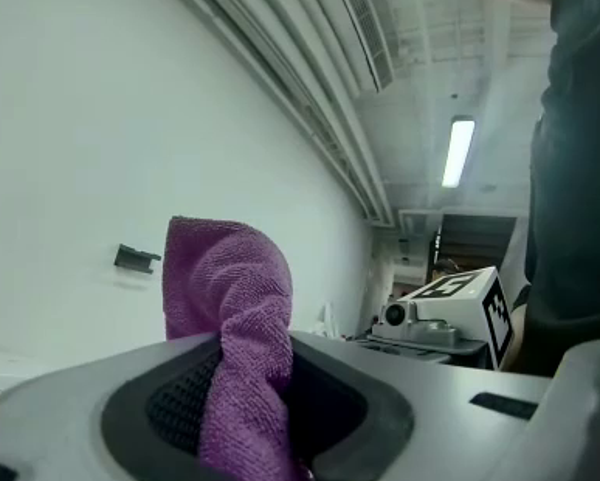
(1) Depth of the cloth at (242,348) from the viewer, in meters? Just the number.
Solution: 0.08
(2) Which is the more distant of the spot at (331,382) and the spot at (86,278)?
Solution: spot at (86,278)
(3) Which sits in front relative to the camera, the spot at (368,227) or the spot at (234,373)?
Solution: spot at (234,373)
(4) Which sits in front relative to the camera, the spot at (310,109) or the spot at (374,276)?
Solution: spot at (310,109)
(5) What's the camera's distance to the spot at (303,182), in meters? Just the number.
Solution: 2.14
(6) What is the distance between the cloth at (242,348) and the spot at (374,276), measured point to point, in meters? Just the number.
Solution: 4.55
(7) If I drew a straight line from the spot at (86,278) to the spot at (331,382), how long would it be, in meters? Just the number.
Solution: 1.05
